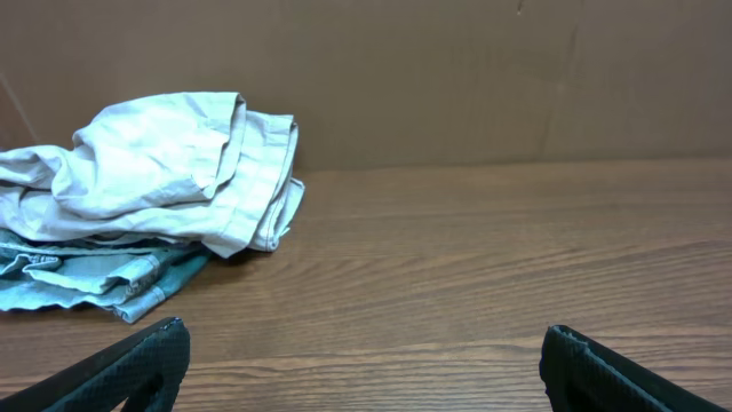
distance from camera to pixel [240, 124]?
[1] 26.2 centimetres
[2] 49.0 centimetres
[2] 49.0 centimetres

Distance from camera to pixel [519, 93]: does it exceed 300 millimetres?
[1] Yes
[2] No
[1] Yes

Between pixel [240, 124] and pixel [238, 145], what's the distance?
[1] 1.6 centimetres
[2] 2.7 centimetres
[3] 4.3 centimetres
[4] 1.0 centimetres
[3] 4.3 centimetres

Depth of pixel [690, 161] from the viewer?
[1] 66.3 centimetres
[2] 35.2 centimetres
[1] 66.3 centimetres

